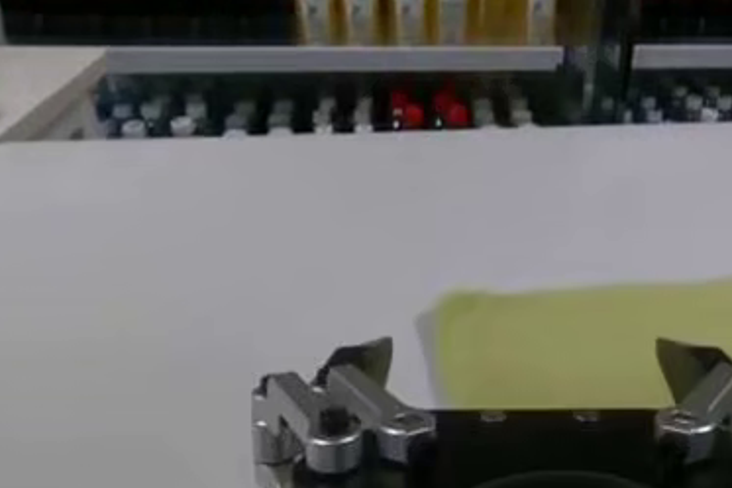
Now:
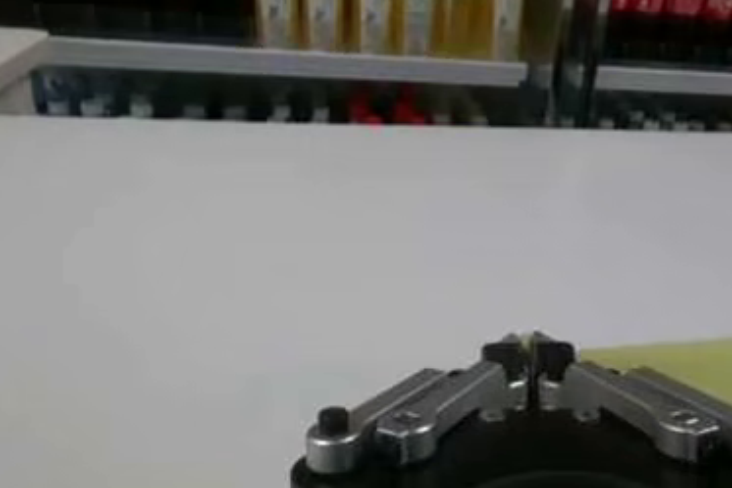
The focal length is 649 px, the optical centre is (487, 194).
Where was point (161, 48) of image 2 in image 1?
[210, 52]
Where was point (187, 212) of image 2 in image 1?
[224, 233]
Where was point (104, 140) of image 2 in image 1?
[153, 161]
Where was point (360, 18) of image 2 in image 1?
[395, 11]
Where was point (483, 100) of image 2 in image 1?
[523, 82]
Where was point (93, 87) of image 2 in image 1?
[151, 89]
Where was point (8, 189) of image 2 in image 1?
[69, 216]
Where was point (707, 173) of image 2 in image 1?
[730, 169]
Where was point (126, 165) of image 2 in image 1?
[171, 187]
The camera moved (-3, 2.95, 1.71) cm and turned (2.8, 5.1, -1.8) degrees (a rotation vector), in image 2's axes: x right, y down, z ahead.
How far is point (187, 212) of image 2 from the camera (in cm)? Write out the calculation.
In image 1: (224, 233)
Lens distortion: small
Without the rotation = (224, 233) rotated by (-2.8, -5.1, 1.8) degrees = (151, 258)
Shift in y = 258 - 212 = 46 px
Pixels from centre = 258 - 194 = 64 px
Depth = (focal length · move down - pixels from centre · move ahead) / shift = (649 · 2.95 - 64 · 1.71) / 46 = (1914.55 - 109.44) / 46 = 1805.11 / 46 = 39.2 cm
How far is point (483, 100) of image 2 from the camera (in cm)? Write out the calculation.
In image 1: (523, 82)
Lens distortion: small
Without the rotation = (523, 82) rotated by (-2.8, -5.1, 1.8) degrees = (468, 115)
Shift in x = 468 - 483 = -15 px
Pixels from centre = 468 - 487 = -19 px
Depth = (focal length · move right - pixels from centre · move ahead) / shift = (649 · (-3) - (-19) · 1.71) / (-15) = (-1947 - (-32.49)) / (-15) = -1914.51 / (-15) = 127.6 cm
